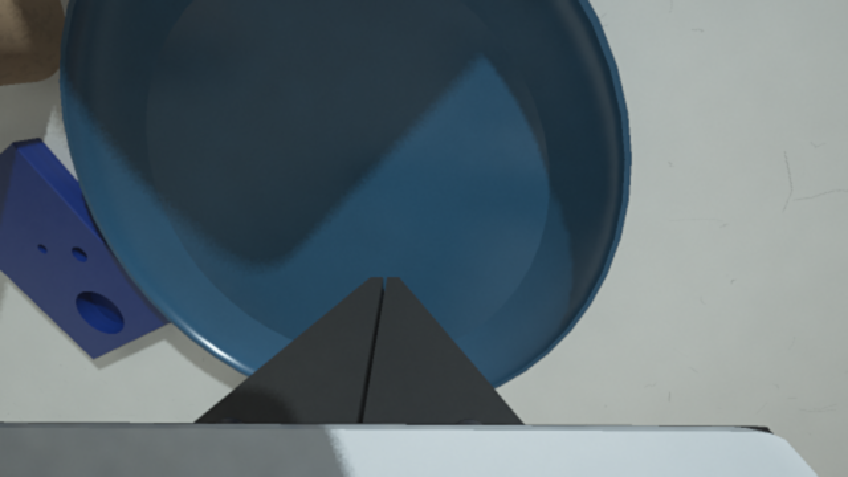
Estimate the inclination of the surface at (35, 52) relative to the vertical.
4 degrees

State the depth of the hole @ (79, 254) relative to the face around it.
4 millimeters

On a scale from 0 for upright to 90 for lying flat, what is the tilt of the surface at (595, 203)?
60 degrees

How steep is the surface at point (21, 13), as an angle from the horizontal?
86 degrees

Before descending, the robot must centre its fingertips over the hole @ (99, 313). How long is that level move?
146 millimeters

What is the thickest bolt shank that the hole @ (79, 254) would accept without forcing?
7 millimeters

